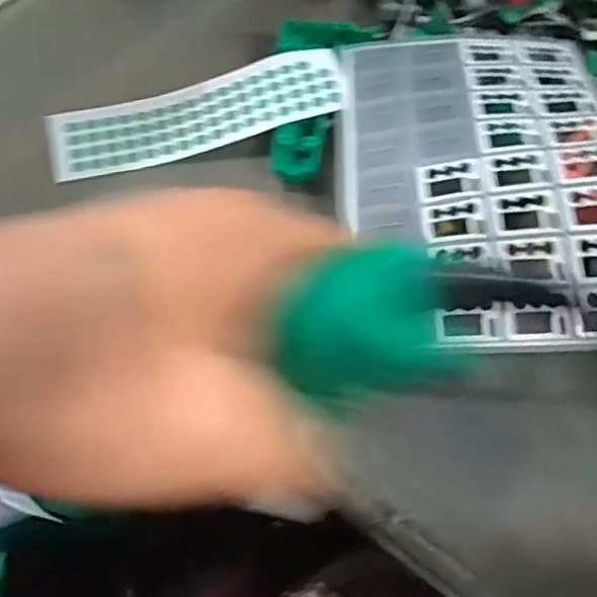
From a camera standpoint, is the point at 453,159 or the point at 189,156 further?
the point at 189,156

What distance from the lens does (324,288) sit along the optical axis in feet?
0.453

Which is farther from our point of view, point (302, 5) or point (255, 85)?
point (302, 5)

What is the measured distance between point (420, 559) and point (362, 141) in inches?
10.74

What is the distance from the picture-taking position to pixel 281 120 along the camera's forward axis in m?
0.462

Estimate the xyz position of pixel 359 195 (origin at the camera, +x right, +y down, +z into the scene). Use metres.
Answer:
(0.041, -0.069, 0.421)

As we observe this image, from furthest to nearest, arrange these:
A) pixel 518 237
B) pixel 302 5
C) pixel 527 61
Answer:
pixel 302 5
pixel 527 61
pixel 518 237

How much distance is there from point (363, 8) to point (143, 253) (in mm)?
515

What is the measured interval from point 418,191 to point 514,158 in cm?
6.4

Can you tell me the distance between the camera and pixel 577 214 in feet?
1.238

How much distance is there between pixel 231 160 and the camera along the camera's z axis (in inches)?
17.88

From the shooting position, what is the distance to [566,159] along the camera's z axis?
0.394 metres

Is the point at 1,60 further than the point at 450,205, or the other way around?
the point at 1,60

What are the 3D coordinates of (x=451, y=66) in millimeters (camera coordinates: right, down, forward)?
(114, -173, 463)

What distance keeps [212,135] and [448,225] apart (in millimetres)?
186

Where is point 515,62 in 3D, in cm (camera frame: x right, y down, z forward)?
(16.4, -17.8, 46.9)

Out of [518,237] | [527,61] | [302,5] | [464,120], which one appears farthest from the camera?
[302,5]

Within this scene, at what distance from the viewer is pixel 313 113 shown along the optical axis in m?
0.463

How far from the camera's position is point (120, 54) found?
0.522 m

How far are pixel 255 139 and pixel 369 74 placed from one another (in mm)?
101

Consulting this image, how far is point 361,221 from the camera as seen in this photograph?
1.342 ft

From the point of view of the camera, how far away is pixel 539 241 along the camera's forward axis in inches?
14.57
